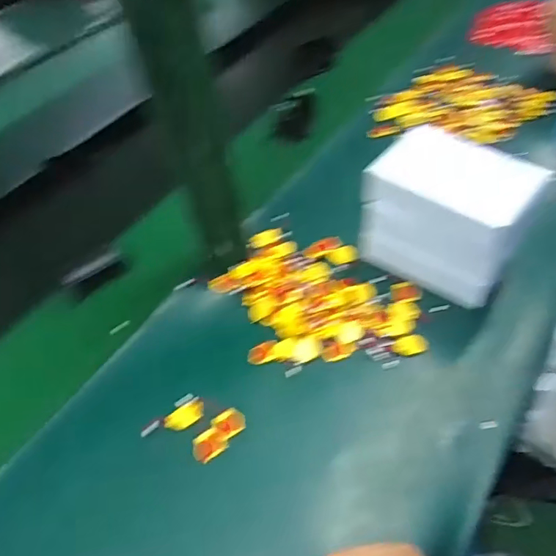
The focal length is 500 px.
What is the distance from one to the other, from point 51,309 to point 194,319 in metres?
0.194

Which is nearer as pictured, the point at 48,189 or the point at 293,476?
the point at 293,476

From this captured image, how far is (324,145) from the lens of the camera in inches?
28.50

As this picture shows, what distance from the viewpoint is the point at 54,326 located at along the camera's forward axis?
59.1 cm

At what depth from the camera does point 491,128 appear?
2.351ft

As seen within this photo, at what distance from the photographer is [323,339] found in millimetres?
495

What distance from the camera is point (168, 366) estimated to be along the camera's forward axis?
49.4 cm

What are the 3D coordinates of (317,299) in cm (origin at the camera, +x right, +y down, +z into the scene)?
(4.1, 2.2, 51.5)

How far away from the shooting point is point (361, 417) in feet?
1.541

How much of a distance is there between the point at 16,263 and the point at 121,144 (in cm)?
24.6

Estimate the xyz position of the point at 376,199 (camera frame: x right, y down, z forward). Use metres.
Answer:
(0.097, -0.077, 0.489)

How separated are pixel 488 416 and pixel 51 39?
130.8 cm

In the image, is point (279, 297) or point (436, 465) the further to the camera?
point (279, 297)

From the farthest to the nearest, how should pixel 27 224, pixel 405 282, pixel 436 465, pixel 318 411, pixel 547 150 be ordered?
pixel 27 224 → pixel 547 150 → pixel 405 282 → pixel 318 411 → pixel 436 465

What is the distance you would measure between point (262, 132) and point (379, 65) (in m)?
0.256

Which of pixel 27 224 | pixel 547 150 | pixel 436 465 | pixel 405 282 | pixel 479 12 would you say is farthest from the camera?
pixel 479 12

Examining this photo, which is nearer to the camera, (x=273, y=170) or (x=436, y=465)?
(x=436, y=465)

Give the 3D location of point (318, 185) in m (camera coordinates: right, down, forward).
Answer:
(0.056, -0.127, 0.677)

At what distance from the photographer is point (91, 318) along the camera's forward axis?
1.990 ft

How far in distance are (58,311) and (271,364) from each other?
0.278 m

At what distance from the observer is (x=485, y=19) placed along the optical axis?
3.002ft

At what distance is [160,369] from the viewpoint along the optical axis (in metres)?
0.494

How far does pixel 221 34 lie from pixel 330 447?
1078 millimetres
